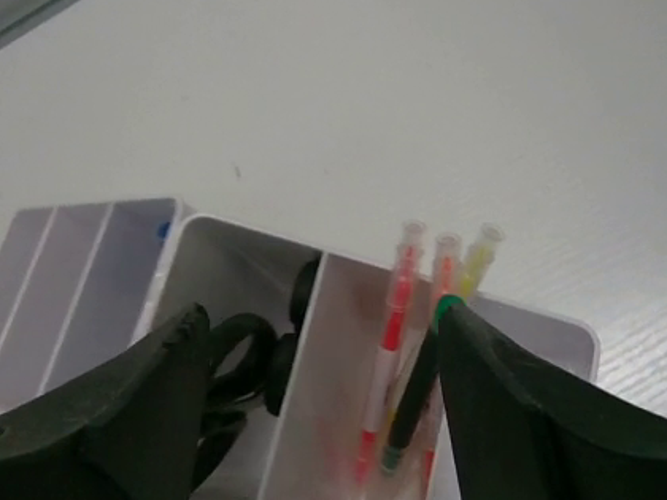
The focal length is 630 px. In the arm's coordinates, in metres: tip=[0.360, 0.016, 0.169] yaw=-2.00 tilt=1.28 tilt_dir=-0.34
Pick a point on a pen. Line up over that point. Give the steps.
Pen: pixel (372, 416)
Going straight down, the gripper lands at: (400, 386)
Gap right in the image ≈ -0.015 m
Gap up in the image ≈ -0.009 m
Image right, in the arm's axes = (cos(yaw), sin(yaw)) = (cos(-2.00), sin(-2.00)) = (-0.416, -0.909)
Image up, in the arm's axes = (-sin(yaw), cos(yaw)) = (0.909, -0.416)
Move = gap right * image right + gap up * image up = -0.015 * (-0.416, -0.909) + (-0.009) * (0.909, -0.416) = (-0.002, 0.017) m
Goal = tip + move = (0.360, 0.016) + (-0.002, 0.017) = (0.358, 0.033) m
Length of the move = sqrt((-0.002)^2 + 0.017^2) = 0.017 m
Lined up before moving (within 0.02 m)? 0.017 < 0.02, so yes
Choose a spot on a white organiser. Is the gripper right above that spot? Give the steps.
White organiser: pixel (86, 273)
Going straight down, the gripper lands at: (400, 386)
Gap right in the image ≈ -0.118 m
Gap up in the image ≈ 0.045 m
Image right, in the arm's axes = (cos(yaw), sin(yaw)) = (cos(-2.00), sin(-2.00)) = (-0.416, -0.909)
Image up, in the arm's axes = (-sin(yaw), cos(yaw)) = (0.909, -0.416)
Move = gap right * image right + gap up * image up = -0.118 * (-0.416, -0.909) + 0.045 * (0.909, -0.416) = (0.090, 0.089) m
Goal = tip + move = (0.360, 0.016) + (0.090, 0.089) = (0.450, 0.105) m
Length of the move = sqrt(0.090^2 + 0.089^2) = 0.127 m
Lined up (within 0.02 m)? 0.127 >= 0.02, so no
